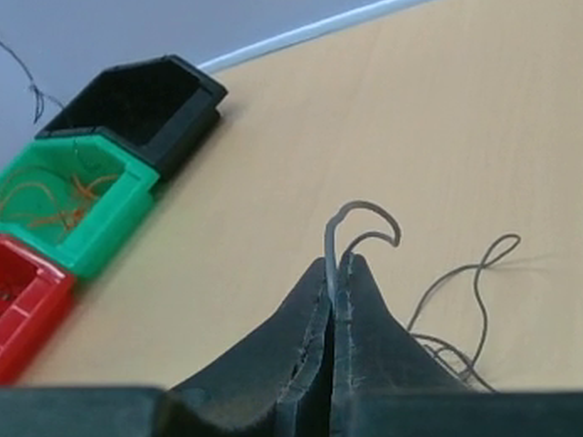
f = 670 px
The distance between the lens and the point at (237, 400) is 74 millimeters.
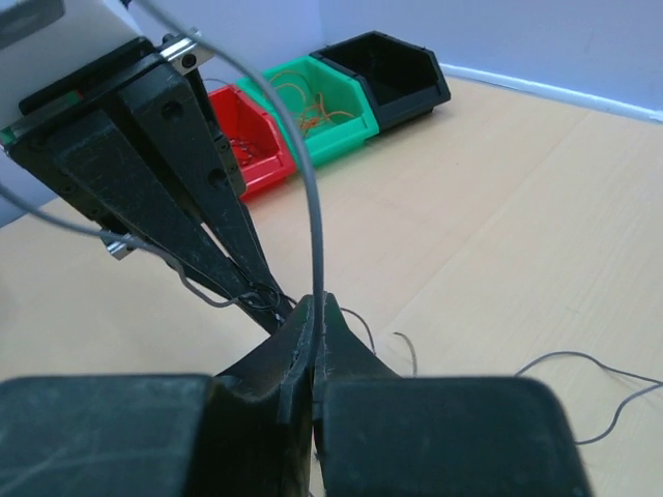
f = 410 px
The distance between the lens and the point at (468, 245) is 402 millimeters.
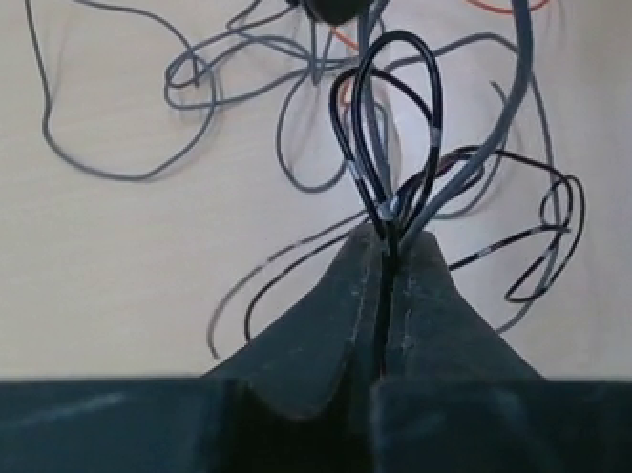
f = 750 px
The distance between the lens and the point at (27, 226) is 339 millimeters.
